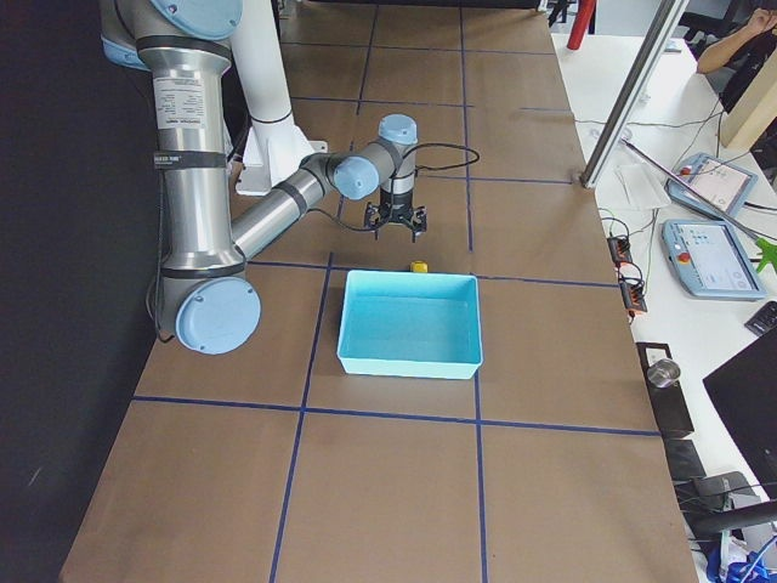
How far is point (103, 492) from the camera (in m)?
0.925
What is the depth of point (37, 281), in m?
0.834
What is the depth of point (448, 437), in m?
0.986
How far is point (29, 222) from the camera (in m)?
0.793
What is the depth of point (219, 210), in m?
0.629
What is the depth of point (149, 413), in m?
1.018
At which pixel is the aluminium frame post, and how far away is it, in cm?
(665, 20), 102.1 cm
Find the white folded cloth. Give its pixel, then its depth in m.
(636, 185), 1.592 m
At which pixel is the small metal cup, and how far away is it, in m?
(662, 373), 1.082 m
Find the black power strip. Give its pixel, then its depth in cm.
(634, 301), 127.6 cm
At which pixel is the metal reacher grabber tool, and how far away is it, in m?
(765, 249), 1.333 m
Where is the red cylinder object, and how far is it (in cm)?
(582, 18), 201.9 cm
